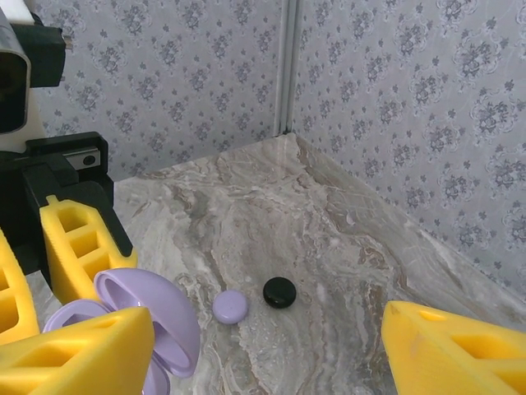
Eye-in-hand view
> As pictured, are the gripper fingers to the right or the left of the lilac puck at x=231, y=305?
Right
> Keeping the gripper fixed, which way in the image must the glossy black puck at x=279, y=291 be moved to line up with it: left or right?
Left
